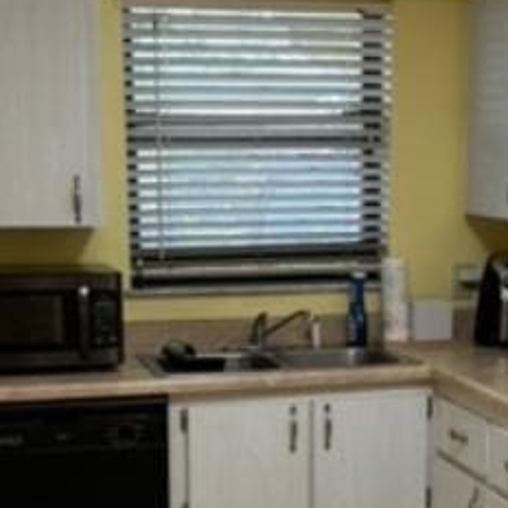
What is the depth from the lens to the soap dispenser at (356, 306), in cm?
469.1
